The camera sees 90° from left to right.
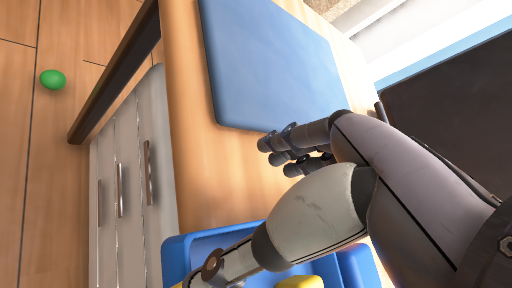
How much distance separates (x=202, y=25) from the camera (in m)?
0.271

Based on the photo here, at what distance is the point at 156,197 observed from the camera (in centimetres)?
46.0

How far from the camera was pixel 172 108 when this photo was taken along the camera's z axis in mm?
240

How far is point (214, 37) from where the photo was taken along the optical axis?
26.2 centimetres

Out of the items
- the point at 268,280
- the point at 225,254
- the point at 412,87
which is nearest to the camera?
the point at 225,254

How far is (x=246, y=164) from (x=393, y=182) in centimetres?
19.5

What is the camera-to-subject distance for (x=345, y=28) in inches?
38.90

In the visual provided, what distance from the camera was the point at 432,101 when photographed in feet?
1.435

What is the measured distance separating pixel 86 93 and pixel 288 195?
1.041 meters

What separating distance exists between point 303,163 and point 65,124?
923 mm

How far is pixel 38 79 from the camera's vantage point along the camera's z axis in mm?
822

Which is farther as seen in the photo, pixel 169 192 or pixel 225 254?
pixel 169 192

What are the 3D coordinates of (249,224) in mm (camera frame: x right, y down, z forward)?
(-5, 59, 189)

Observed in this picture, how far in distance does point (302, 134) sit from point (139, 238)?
47.7cm

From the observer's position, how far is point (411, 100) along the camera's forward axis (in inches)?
18.11

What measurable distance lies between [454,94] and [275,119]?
33.0cm

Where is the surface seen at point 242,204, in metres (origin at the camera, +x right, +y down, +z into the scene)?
(-0.012, 0.055, 0.236)

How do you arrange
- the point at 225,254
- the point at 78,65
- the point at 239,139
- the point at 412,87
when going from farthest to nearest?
the point at 78,65 → the point at 412,87 → the point at 239,139 → the point at 225,254

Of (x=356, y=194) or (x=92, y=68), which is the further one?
(x=92, y=68)

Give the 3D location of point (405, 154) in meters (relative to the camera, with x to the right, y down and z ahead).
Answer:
(0.043, 0.003, 0.074)

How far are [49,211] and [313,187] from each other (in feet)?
2.973

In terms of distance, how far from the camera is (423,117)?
0.445 meters
